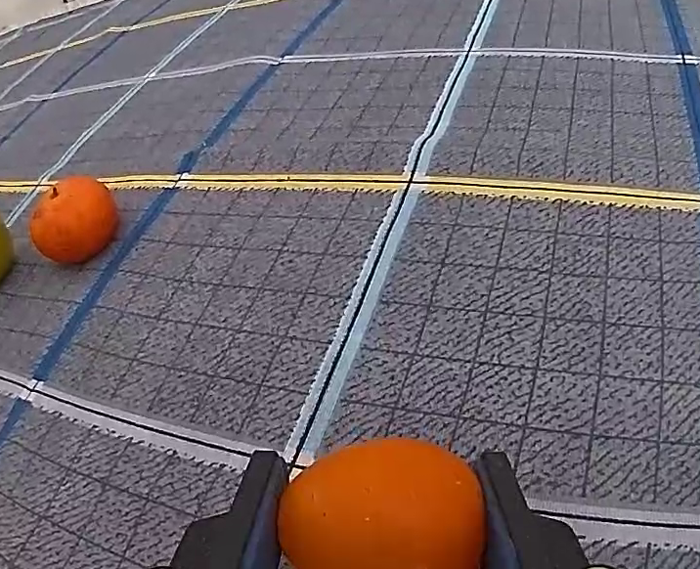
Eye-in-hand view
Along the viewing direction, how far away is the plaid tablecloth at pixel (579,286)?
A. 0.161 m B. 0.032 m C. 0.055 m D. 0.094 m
A

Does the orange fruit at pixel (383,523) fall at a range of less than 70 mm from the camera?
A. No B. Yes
A

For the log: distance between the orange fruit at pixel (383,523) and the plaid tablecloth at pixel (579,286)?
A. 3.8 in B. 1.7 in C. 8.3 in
A

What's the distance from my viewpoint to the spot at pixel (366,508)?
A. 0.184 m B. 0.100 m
B

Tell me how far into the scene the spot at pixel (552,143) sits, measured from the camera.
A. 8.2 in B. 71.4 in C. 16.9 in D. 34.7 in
A

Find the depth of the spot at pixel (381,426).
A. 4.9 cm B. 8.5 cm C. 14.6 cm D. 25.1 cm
C

